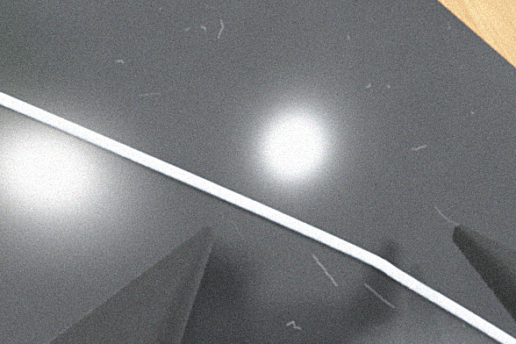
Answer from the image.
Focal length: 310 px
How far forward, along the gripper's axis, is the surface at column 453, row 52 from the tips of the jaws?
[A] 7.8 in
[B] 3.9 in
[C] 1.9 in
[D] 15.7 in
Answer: B
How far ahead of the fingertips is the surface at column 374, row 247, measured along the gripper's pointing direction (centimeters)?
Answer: 1.2 cm
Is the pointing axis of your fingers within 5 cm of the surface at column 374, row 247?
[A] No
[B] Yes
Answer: B
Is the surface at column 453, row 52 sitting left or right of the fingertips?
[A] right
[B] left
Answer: A
